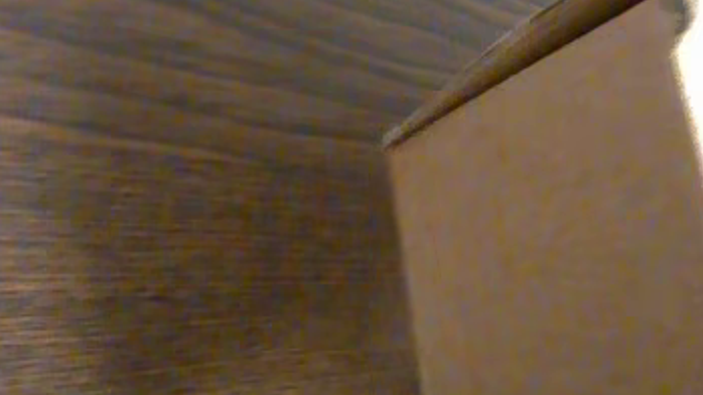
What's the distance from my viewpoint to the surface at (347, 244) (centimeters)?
Maybe 14cm.

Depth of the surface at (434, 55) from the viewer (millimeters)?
147mm, roughly.

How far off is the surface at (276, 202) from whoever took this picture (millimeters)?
About 127mm from the camera.

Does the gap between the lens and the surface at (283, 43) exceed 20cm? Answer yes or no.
no

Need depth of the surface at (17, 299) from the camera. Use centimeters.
Maybe 10cm.

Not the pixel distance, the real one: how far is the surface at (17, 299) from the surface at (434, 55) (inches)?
That's roughly 4in.

